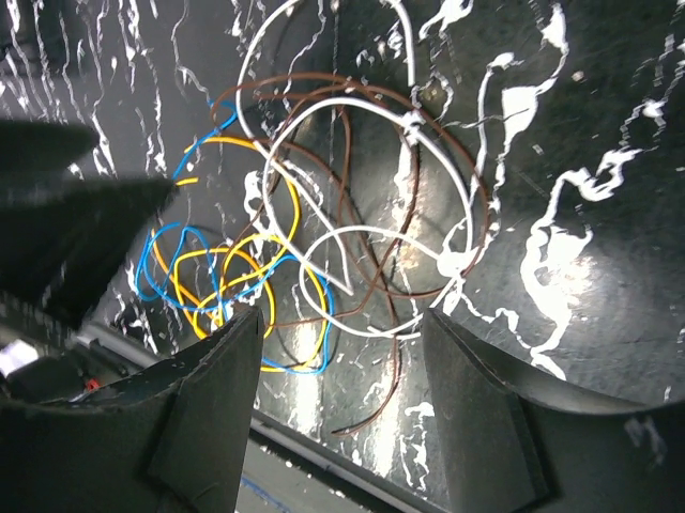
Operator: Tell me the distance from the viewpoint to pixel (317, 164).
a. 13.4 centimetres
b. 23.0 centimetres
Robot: b. 23.0 centimetres
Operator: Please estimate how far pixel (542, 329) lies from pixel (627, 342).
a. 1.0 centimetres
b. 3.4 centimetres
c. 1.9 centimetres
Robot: b. 3.4 centimetres
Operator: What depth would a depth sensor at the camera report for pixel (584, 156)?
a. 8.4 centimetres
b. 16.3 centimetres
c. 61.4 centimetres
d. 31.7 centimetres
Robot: b. 16.3 centimetres
